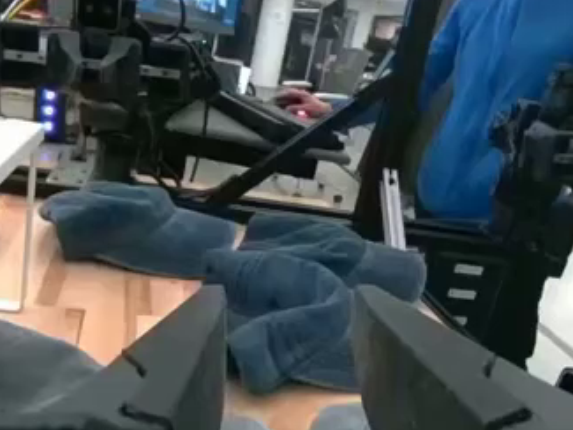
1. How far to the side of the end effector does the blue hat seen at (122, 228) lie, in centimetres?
left by 12.0 cm
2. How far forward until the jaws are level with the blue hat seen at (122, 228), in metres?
0.393 m
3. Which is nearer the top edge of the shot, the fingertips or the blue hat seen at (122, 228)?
the blue hat seen at (122, 228)
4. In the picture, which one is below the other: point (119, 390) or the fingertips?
point (119, 390)
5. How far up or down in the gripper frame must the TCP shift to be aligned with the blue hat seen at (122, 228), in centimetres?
down by 14.3 cm
